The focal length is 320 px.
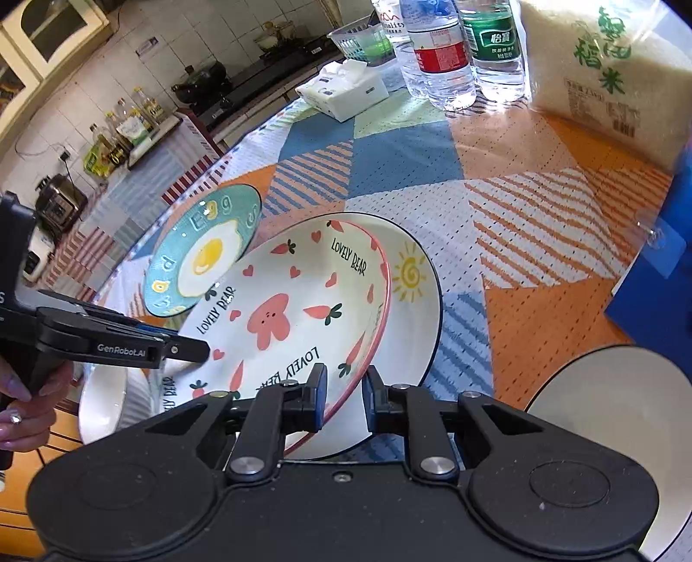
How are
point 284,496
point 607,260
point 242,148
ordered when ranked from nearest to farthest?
1. point 284,496
2. point 607,260
3. point 242,148

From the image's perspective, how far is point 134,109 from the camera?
1.085 meters

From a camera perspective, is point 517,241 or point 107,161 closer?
point 517,241

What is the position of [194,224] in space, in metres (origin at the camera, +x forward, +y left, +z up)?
(0.418, 0.211, 0.108)

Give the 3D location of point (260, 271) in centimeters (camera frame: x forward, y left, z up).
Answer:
(24.3, 6.3, 2.2)

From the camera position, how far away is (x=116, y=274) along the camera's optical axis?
520mm

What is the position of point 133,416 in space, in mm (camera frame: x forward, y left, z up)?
(246, 198, -111)

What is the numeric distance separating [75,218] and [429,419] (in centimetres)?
162.5

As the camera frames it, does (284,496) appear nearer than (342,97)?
Yes

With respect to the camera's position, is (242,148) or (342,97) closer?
(342,97)

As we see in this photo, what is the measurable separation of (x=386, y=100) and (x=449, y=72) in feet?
0.458

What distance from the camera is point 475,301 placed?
0.218 metres

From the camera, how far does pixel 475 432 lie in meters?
0.071

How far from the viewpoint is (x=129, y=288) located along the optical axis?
46.1cm

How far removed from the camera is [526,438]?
61mm

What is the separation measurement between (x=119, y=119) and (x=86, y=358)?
1569 mm

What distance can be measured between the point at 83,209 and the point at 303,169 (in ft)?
4.448

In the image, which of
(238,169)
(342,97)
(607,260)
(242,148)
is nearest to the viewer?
(607,260)

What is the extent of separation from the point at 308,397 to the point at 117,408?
321 mm

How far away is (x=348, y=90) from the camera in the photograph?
0.390 metres

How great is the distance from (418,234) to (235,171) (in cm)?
36.1

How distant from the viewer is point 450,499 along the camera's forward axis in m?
0.048

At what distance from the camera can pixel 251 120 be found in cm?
114.0
